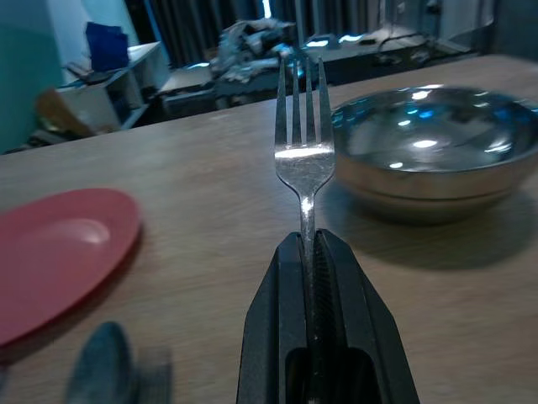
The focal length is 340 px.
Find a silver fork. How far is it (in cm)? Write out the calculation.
Location: (303, 162)
Edge pixels: (276, 166), (334, 166)
Apparent size = 334 - 276 = 58 px
Physical size ≈ 2.1 cm
Depth = focal length * physical size / apparent size = 340 * 2.1 / 58 = 12.3 cm
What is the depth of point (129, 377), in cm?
16.0
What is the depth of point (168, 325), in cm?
18.8
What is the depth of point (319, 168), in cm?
12.3
